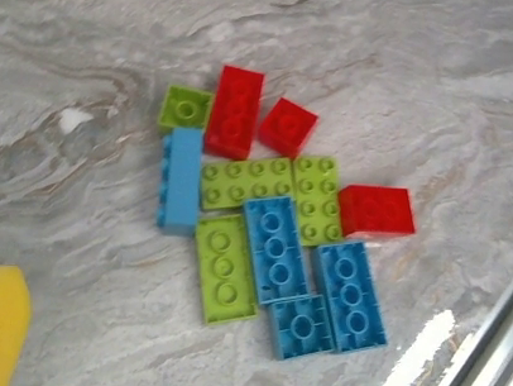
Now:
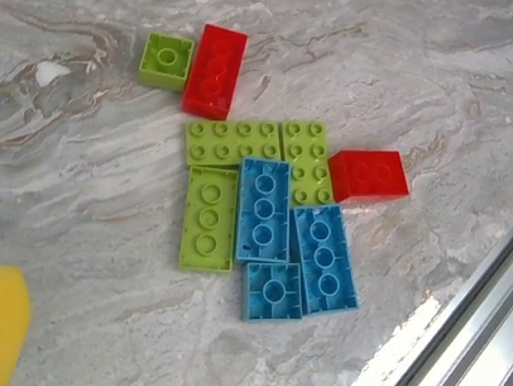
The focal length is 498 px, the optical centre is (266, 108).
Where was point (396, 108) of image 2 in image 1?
[412, 138]
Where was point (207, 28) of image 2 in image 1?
[225, 69]
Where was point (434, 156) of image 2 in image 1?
[452, 184]
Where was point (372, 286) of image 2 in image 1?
[398, 320]
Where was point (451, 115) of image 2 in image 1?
[467, 142]
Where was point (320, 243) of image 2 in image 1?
[346, 280]
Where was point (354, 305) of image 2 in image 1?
[383, 342]
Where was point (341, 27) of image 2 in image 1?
[355, 58]
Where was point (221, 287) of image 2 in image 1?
[251, 328]
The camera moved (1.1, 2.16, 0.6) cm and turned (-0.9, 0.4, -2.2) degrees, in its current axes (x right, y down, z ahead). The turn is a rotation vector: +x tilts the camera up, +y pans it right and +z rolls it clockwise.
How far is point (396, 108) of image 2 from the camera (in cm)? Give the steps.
In image 1: (412, 138)
Lens distortion: small
Corrected for the turn = (412, 138) rotated by (0.9, -0.4, 2.2) degrees = (407, 136)
Parallax in y = 136 − 108 = 28 px
Pixels from centre = 136 − 108 = 28 px
Depth = (focal length × move down − pixels from centre × move ahead) / parallax = (498 × 2.16 − 28 × 0.6) / 28 = (1075.68 − 16.8) / 28 = 1058.88 / 28 = 37.8 cm
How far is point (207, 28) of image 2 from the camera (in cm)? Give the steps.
In image 1: (225, 69)
Lens distortion: small
Corrected for the turn = (225, 69) rotated by (0.9, -0.4, 2.2) degrees = (223, 59)
Parallax in y = 59 − 28 = 31 px
Pixels from centre = 59 − 108 = -49 px
Depth = (focal length × move down − pixels from centre × move ahead) / parallax = (498 × 2.16 − (-49) × 0.6) / 31 = (1075.68 − (-29.4)) / 31 = 1105.08 / 31 = 35.6 cm
